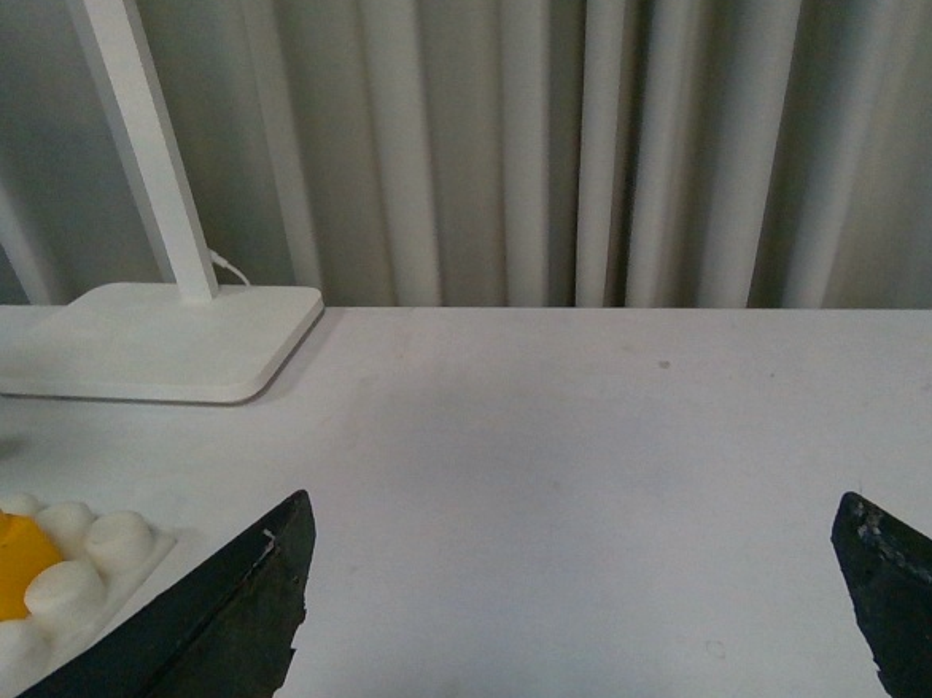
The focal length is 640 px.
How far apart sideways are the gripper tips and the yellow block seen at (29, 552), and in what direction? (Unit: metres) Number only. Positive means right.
-0.216
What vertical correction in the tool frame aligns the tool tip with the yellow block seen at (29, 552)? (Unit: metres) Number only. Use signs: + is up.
-0.136
